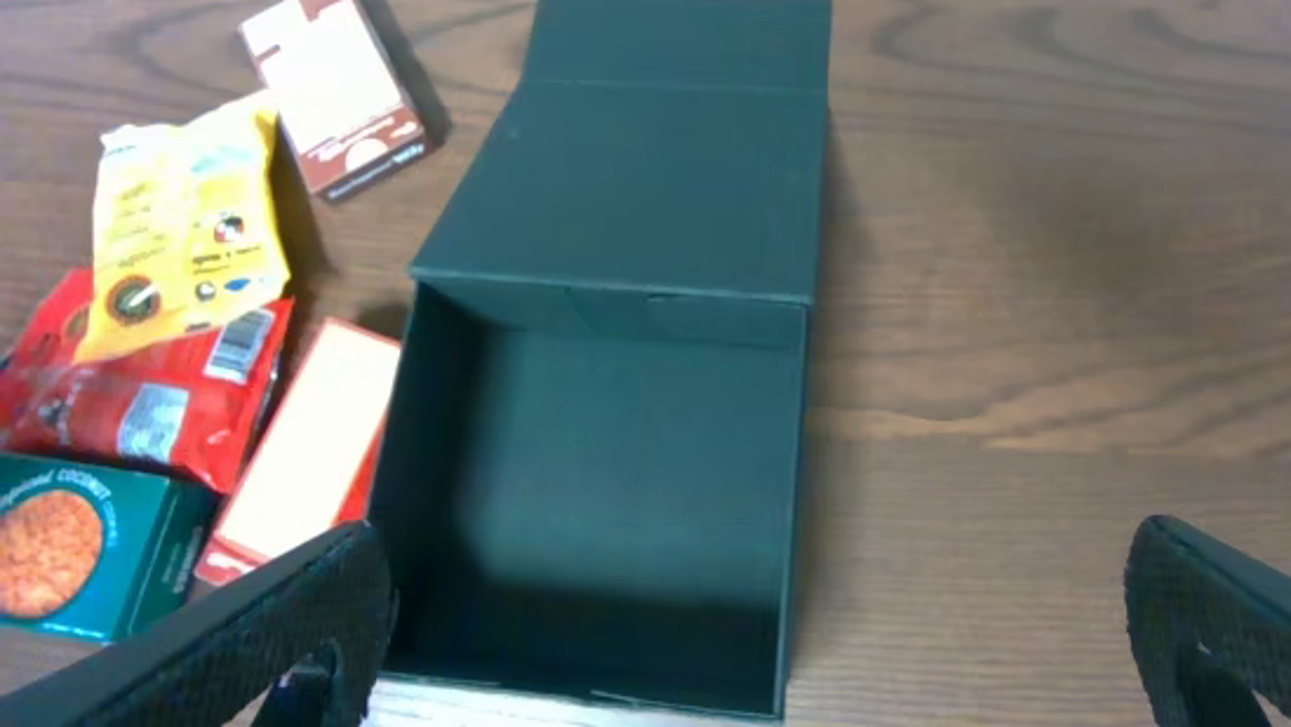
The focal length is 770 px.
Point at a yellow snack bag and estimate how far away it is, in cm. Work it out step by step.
Pixel: (191, 264)
Opposite edges: (95, 232), (273, 219)
Apparent span = √((273 − 95)² + (232 − 219)²) = 178 px
Actual span ≈ 10.7 cm
Distance from the camera = focal length × actual span ÷ apparent span = 770 × 10.7 ÷ 178 = 46.3 cm
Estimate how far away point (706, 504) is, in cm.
40.9
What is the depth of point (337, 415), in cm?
39.4
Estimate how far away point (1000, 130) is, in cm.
46.8
